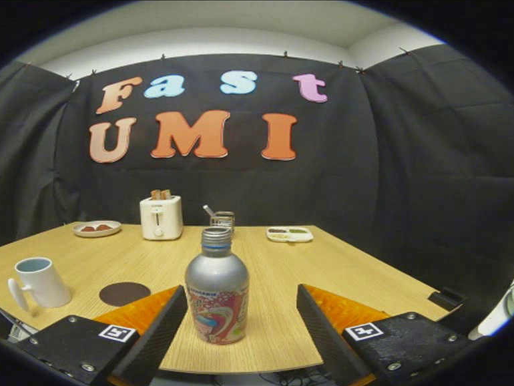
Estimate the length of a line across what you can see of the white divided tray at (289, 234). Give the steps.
Physical span ≈ 14.9 cm
Edge pixels: (266, 234), (312, 234)
Span in pixels = 312 - 266 = 46 px
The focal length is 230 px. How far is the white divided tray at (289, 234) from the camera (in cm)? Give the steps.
Depth = focal length * physical span / span in pixels = 230 * 14.9 / 46 = 74.5 cm
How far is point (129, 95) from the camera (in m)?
0.882
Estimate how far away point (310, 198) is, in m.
0.973
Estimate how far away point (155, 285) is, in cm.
33.6
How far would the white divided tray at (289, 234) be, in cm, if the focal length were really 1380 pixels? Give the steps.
Depth = focal length * physical span / span in pixels = 1380 * 14.9 / 46 = 447.0 cm
